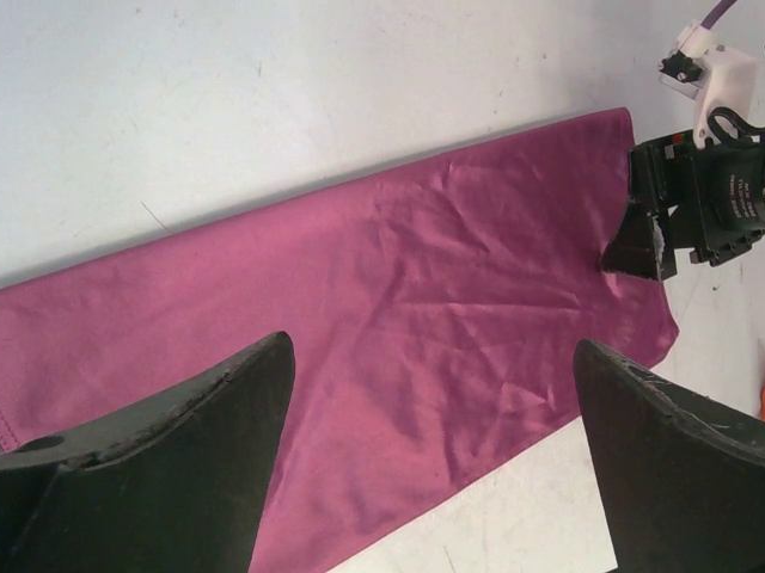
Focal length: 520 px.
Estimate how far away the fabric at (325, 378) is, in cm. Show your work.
True size ≈ 24.2 cm
Edges: (272, 206), (375, 540)
Size in pixels = sqrt((375 - 272)^2 + (540 - 206)^2) = 350 px
Distance = focal length * true size / size in pixels = 520 * 24.2 / 350 = 36.0 cm
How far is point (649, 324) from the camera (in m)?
0.475
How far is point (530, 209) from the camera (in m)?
0.413
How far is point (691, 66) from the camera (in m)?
0.350
